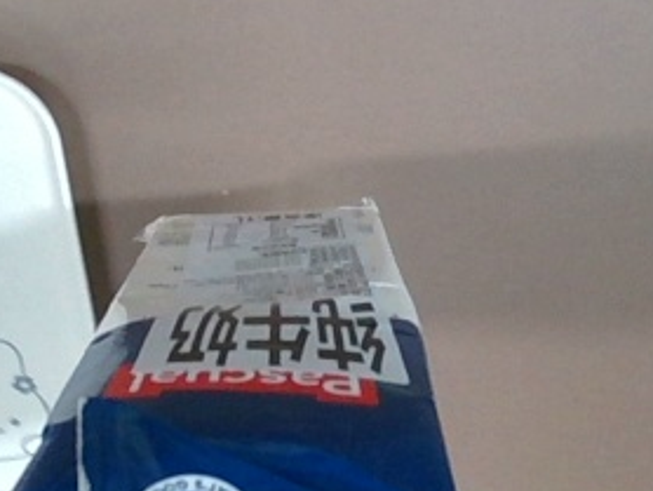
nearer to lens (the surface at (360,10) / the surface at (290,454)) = surface at (290,454)
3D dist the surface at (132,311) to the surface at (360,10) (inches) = 8.4
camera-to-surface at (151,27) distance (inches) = 14.4
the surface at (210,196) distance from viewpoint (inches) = 15.4
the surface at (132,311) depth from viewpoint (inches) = 7.8
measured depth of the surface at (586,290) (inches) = 16.5
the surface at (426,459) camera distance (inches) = 5.5
